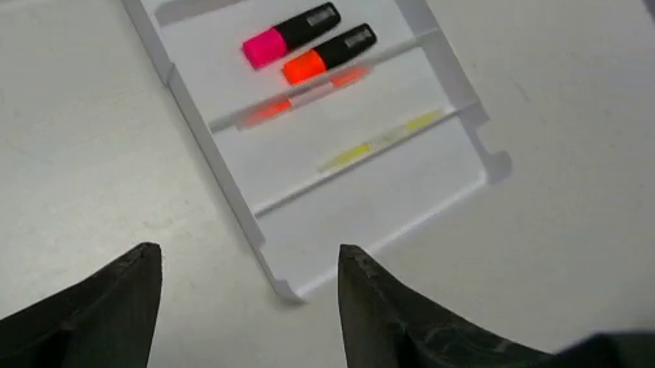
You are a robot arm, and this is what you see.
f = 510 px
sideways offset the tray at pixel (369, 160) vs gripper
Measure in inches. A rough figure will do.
4 in to the right

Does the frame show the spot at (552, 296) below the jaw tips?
yes

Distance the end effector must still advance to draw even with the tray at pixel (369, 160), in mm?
249 mm

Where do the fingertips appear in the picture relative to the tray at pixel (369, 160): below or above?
below

